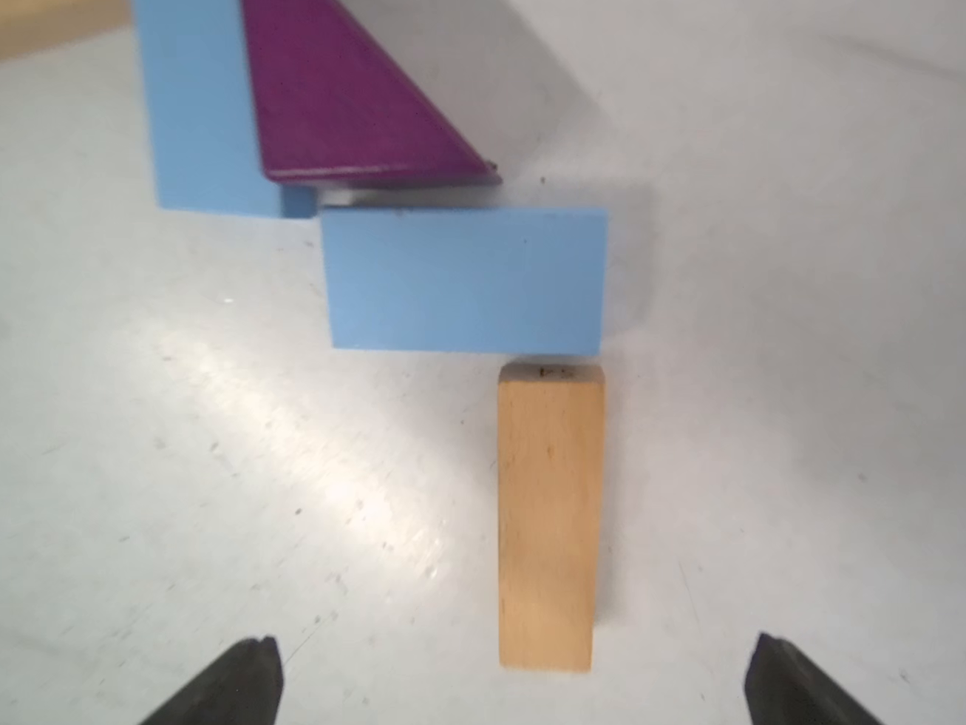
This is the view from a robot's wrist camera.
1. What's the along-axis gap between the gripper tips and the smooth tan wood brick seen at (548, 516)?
2.8 cm.
